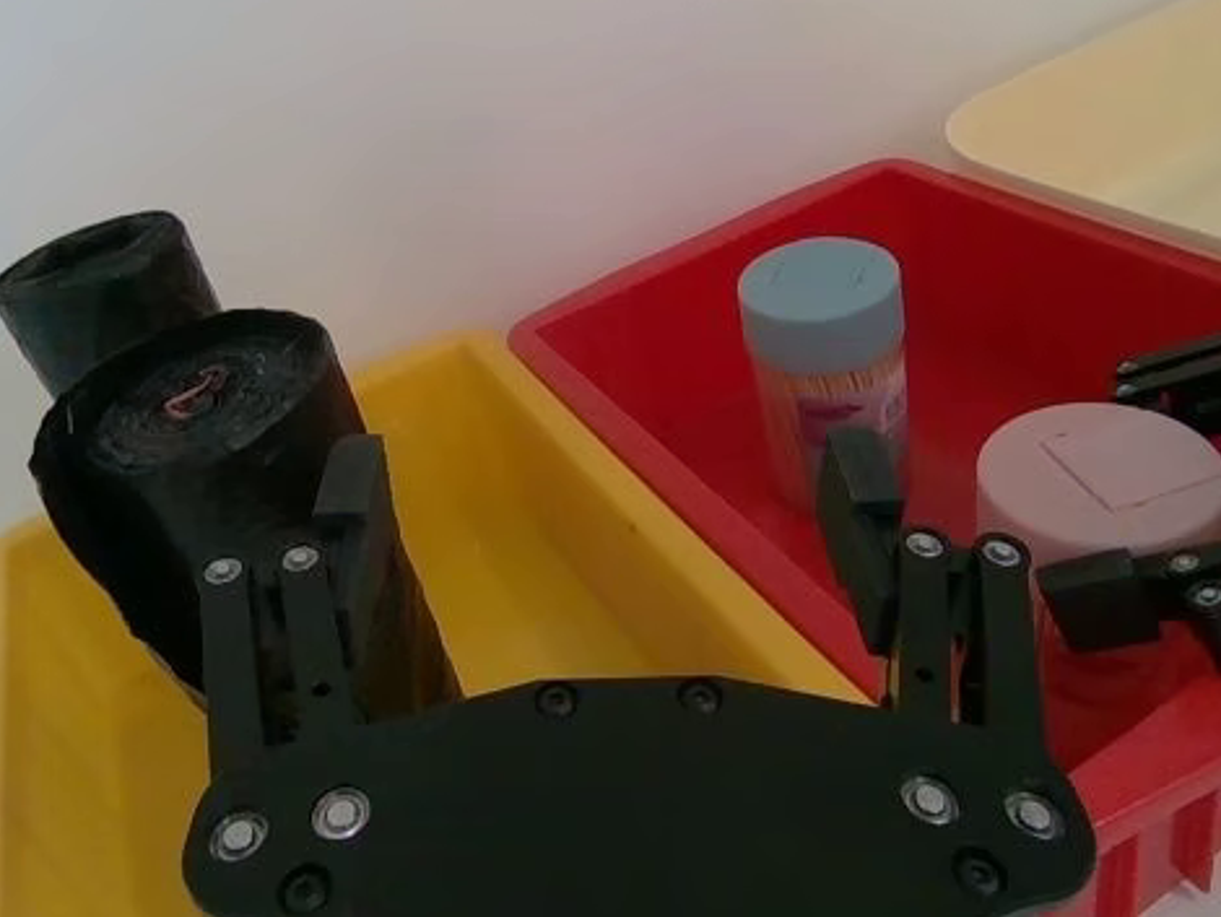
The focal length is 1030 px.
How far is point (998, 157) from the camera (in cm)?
43.1
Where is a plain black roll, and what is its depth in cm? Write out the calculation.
Location: (123, 279)
Endpoints: (14, 339), (191, 246)
Size in the image = √((191 - 14)² + (339 - 246)²) = 200 px
True size ≈ 4.7 cm
Depth = focal length · true size / size in the image = 1030 · 4.7 / 200 = 24.2 cm
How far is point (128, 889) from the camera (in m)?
0.277
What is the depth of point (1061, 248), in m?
0.344
